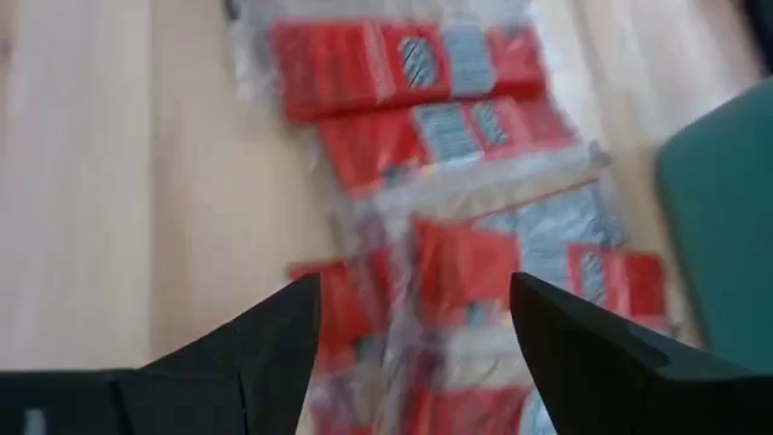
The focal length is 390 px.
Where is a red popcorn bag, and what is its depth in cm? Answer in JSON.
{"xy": [358, 65], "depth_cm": 18.3}
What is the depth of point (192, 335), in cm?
14.8
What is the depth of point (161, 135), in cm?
16.3
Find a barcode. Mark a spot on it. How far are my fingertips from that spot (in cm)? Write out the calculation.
Where the fingertips would meet: pixel (421, 286), depth ~ 10.9 cm
Barcode: pixel (449, 138), depth ~ 19.8 cm
Forward = object depth - fingertip depth = 19.8 - 10.9 = 8.9 cm
Right of the fingertips ~ 2.3 cm
Down from the fingertips ~ -6.0 cm
Straight-line distance = sqrt(forward**2 + right**2 + down**2) = sqrt(8.9**2 + 2.3**2 + (-6.0)**2) = 11.0 cm
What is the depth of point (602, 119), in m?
0.275
